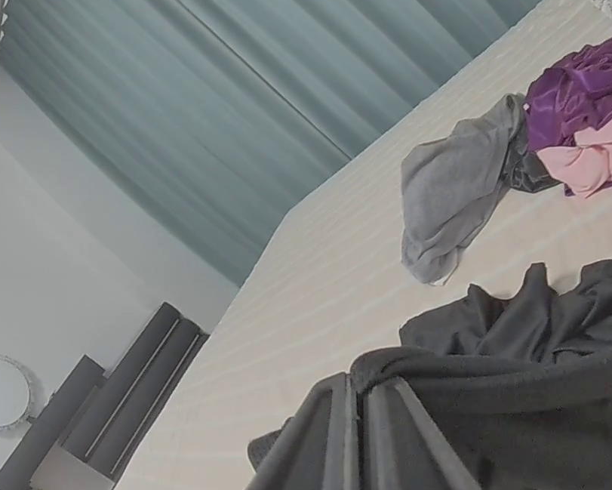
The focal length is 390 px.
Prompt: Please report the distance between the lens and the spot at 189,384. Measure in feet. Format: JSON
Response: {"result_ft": 4.0}

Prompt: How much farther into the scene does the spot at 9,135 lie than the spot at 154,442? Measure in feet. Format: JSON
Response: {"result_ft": 4.5}

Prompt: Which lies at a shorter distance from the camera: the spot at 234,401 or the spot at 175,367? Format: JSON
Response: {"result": "spot at 234,401"}

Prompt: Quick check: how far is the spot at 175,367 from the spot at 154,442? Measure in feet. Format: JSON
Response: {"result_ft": 5.6}

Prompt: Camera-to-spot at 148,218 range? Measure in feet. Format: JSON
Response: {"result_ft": 9.6}

